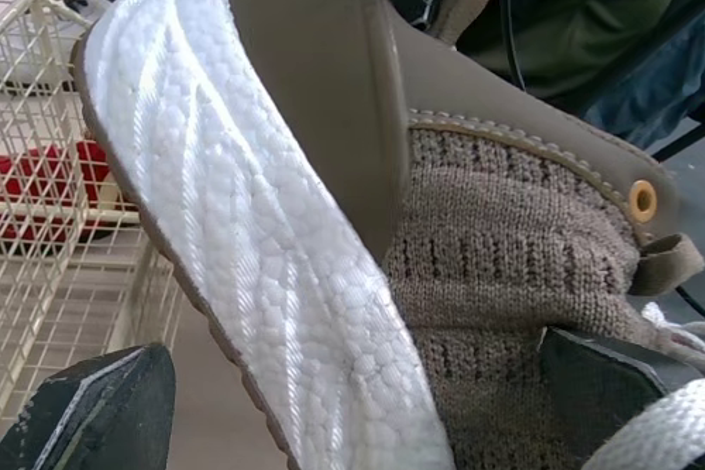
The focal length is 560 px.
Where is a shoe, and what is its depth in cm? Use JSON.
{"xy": [378, 219], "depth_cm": 10.4}
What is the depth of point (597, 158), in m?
0.106
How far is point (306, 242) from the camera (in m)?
0.105
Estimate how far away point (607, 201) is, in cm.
10.7
